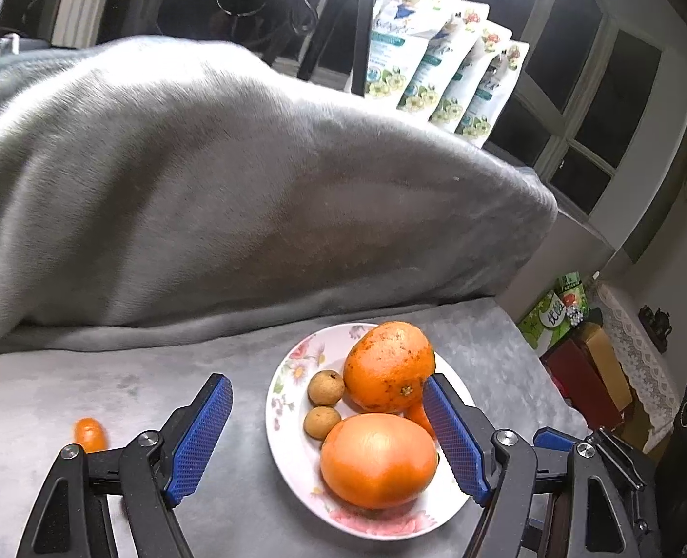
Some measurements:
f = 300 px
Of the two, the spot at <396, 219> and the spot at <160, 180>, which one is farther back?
The spot at <396, 219>
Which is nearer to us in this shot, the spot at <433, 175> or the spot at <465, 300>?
The spot at <433, 175>
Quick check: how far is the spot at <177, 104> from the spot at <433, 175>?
About 19.1 cm
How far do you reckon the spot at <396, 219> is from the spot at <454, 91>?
About 30.0 cm
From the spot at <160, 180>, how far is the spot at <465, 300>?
About 39.6 cm
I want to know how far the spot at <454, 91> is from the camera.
About 37.1 cm
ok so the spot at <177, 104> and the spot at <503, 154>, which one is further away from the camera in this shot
The spot at <503, 154>
